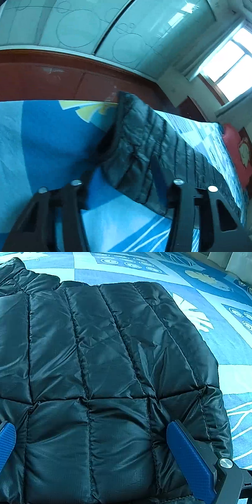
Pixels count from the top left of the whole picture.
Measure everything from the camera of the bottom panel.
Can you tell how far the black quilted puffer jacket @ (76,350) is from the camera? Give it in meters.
0.131
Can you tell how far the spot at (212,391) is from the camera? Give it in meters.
0.119
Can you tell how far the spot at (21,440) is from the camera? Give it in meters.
0.091
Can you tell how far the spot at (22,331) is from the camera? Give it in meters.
0.133
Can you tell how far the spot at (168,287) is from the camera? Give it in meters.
0.316
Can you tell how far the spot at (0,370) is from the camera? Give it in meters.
0.108
